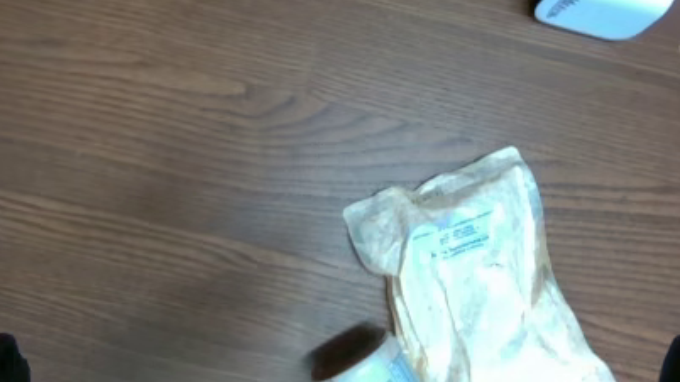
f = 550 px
the spot at [229, 127] depth (from camera): 17in
viewer distance to the spot at [9, 70]: 16in
the spot at [447, 29] distance from lens: 18in
the spot at [300, 97] camera depth: 17in
camera depth of the spot at [555, 269]: 18in
measured depth of the spot at [374, 198]: 17in
the spot at [647, 345] depth value: 18in
